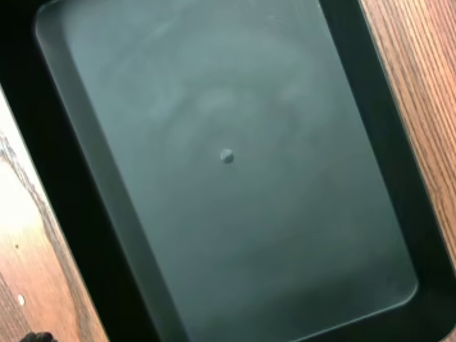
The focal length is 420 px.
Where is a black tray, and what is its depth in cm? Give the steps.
Position in the image: (196, 90)
Endpoints: (57, 213), (391, 94)
Size in the image = √((391 − 57)² + (213 − 94)²) = 355 px
Actual size ≈ 19.2 cm
Depth = focal length × actual size ÷ size in the image = 420 × 19.2 ÷ 355 = 22.7 cm
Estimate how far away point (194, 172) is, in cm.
25.6
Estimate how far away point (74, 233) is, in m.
0.232
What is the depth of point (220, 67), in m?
0.249
